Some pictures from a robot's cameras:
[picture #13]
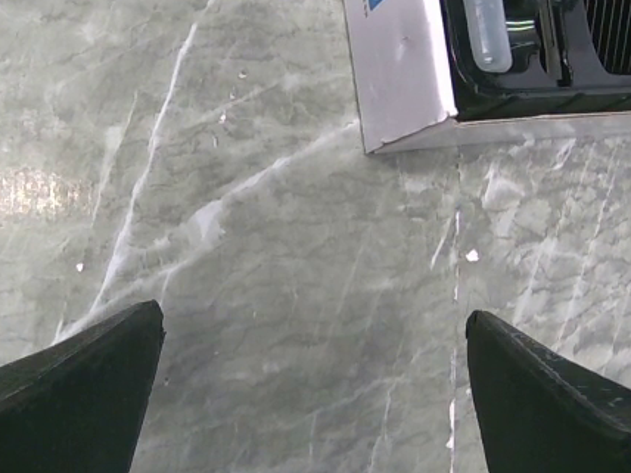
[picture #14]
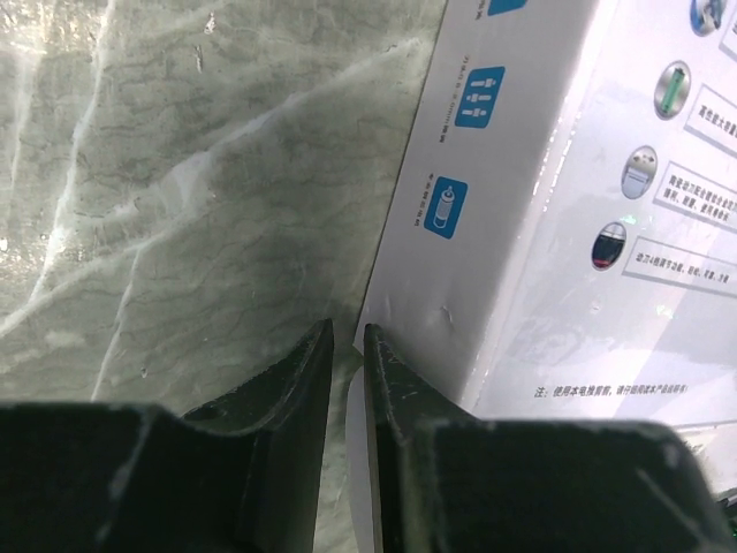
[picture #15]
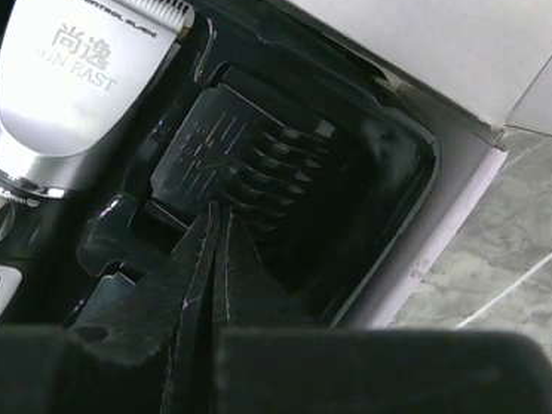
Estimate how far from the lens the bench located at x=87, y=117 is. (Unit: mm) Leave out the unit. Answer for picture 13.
206
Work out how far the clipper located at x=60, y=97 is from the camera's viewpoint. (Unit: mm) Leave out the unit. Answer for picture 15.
137
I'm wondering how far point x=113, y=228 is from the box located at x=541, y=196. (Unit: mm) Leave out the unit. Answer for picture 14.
111
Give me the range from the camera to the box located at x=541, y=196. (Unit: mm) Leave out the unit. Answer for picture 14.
108
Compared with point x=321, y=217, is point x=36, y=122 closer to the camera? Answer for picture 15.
yes
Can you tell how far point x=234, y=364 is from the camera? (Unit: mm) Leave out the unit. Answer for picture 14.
149
